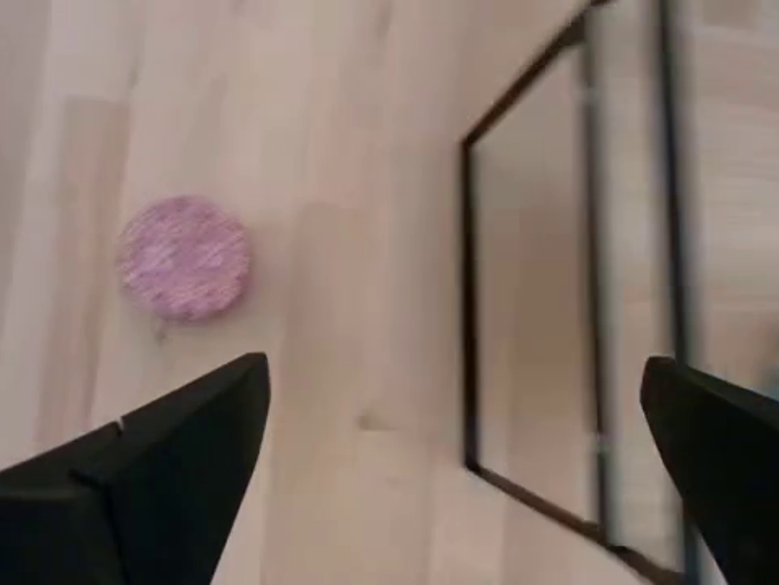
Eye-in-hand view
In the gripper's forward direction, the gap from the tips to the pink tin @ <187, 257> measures 14.7 cm.
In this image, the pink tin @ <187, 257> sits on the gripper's left.
